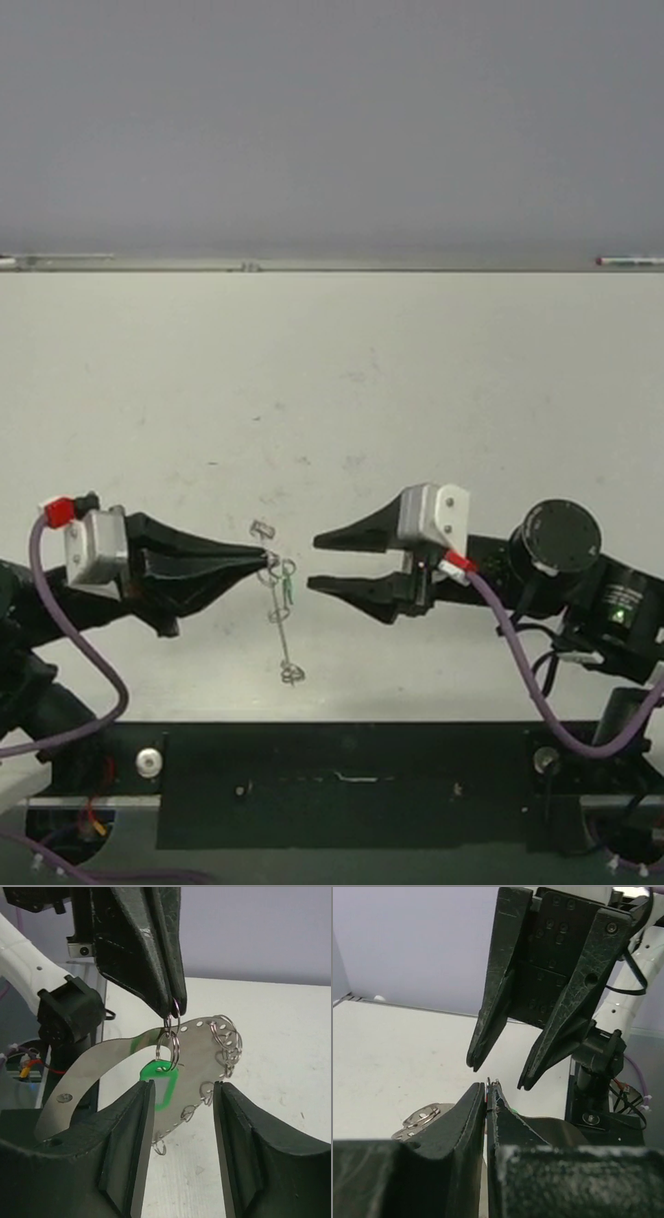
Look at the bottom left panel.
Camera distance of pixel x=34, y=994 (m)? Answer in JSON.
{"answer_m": 0.417}
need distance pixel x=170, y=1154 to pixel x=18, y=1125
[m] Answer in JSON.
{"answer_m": 0.218}
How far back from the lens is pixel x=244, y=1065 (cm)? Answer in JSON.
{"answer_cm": 56.5}
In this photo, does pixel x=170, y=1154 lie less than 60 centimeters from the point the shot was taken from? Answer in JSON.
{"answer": true}
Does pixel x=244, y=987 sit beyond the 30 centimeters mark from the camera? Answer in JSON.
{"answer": true}
